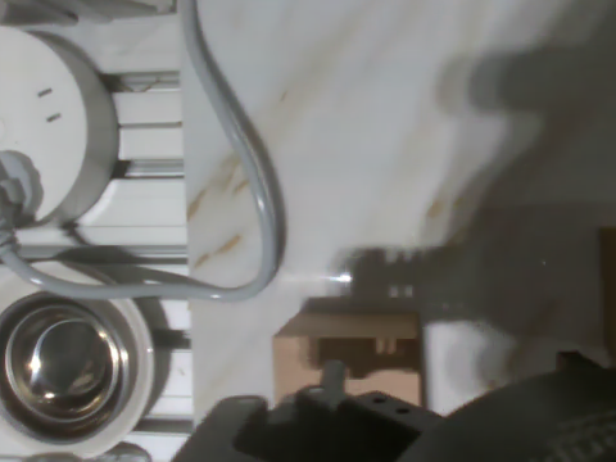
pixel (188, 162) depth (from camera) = 305 mm
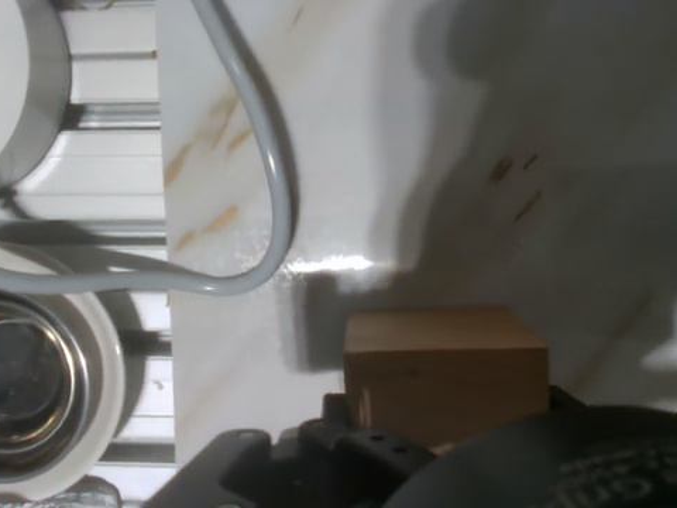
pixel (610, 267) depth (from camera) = 240 mm
